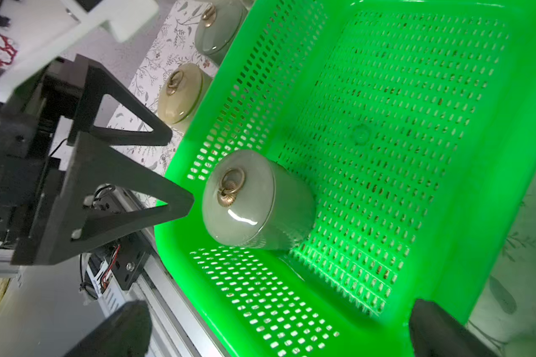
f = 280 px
Q1. What planar move lines the claw up with the bright green basket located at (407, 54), no forward motion (metres)? Number only. Positive means right and up.
A1. +0.132, +0.047

Q2. In the left-right direction, how far is the green canister located at (259, 211) from the fingers (metres)? Number only. Use signs: + is right.
A2. -0.018

Q3. How far does the hand need to go straight ahead to be even with the bright green basket (metres)? Number only.
A3. 0.250

